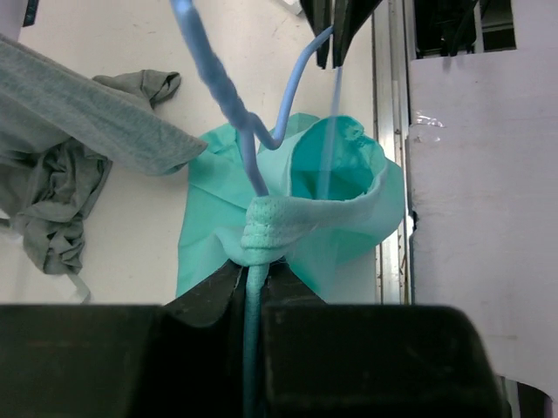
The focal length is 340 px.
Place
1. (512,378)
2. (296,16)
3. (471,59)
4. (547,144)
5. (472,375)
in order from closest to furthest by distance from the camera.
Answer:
(472,375), (512,378), (547,144), (471,59), (296,16)

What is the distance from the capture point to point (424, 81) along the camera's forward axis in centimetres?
43.9

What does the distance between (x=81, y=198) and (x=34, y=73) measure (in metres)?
0.287

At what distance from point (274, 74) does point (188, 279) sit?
1.064ft

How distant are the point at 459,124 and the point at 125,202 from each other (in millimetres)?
487

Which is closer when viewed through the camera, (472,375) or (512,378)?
(472,375)

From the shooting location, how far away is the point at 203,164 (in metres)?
0.497

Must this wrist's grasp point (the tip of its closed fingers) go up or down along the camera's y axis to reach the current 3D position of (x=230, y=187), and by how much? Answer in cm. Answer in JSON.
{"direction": "up", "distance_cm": 5.1}

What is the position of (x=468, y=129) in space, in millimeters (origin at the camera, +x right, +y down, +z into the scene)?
(239, -101, 413)

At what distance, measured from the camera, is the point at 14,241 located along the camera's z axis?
55.8 centimetres

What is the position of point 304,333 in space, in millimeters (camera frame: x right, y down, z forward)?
(3, 12, 33)

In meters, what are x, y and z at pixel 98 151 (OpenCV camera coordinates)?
(-0.203, -0.071, 0.398)

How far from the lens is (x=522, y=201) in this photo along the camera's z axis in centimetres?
38.2

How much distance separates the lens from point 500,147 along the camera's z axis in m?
0.399

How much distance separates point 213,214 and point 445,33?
392 millimetres

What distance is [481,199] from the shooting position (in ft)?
1.293

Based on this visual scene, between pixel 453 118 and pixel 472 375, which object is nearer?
pixel 472 375

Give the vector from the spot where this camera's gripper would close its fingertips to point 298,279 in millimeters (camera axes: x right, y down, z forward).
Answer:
(13, 3, -48)

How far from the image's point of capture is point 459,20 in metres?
0.436

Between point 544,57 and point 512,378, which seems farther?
point 544,57

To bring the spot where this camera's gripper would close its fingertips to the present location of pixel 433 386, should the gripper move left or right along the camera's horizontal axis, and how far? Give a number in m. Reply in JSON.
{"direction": "right", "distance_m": 0.020}

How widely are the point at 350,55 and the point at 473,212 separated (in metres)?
0.268

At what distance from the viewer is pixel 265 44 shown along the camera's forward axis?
0.522m

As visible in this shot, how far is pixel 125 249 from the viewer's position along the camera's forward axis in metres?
0.521

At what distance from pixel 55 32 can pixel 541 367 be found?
3.058ft

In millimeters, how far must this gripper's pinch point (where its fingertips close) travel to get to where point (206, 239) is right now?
342

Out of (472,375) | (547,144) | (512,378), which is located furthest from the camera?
(547,144)
